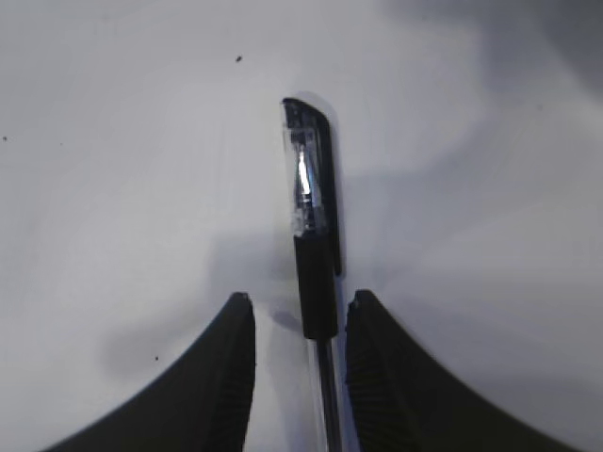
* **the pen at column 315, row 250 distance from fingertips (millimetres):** 18
